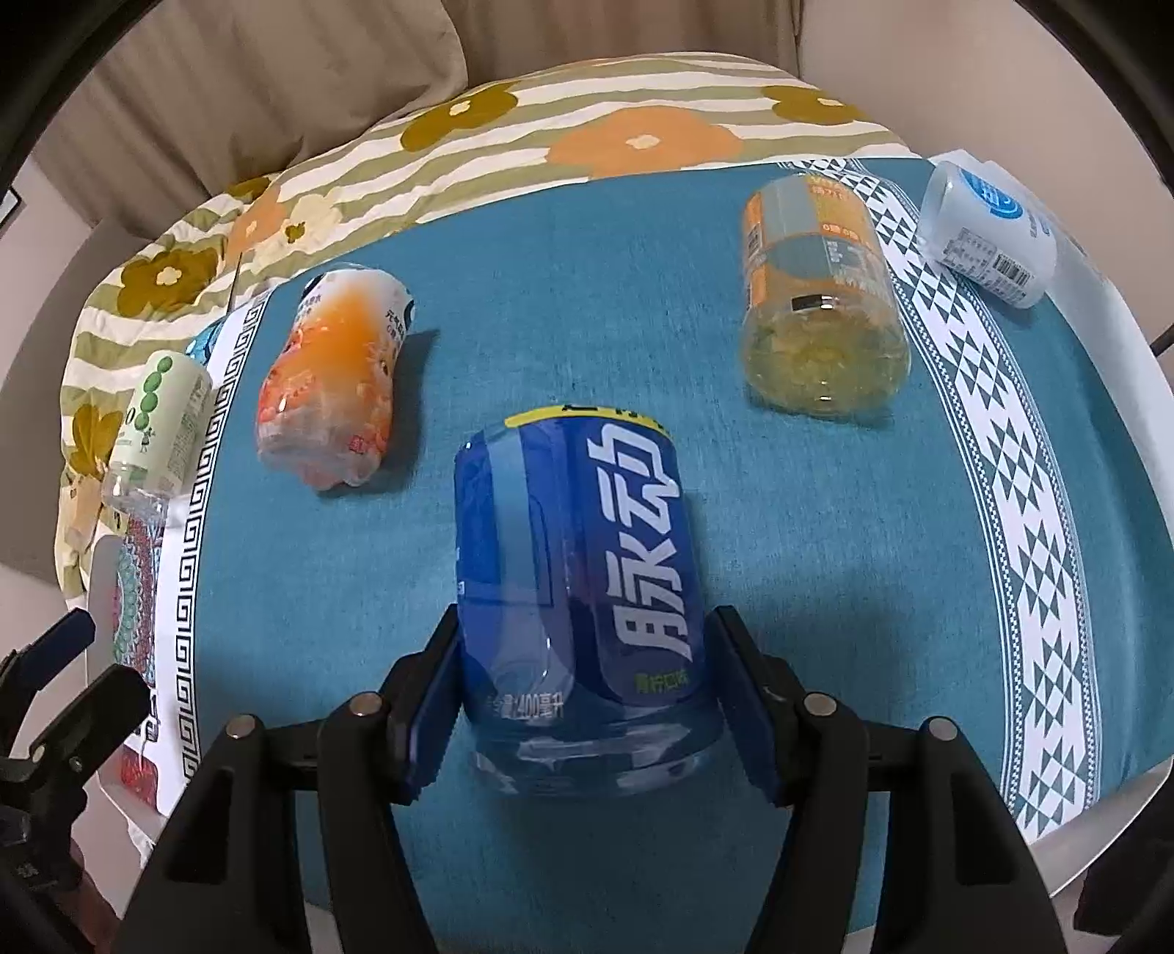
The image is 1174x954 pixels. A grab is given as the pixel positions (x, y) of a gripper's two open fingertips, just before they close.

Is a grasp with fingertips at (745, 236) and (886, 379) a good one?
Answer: No

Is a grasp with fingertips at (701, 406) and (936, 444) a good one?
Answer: No

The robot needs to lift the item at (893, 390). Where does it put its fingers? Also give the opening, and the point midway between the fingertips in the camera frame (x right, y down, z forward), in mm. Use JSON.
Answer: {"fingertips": [[704, 285], [907, 316]], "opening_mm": 82, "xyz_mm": [82, -74, 139]}

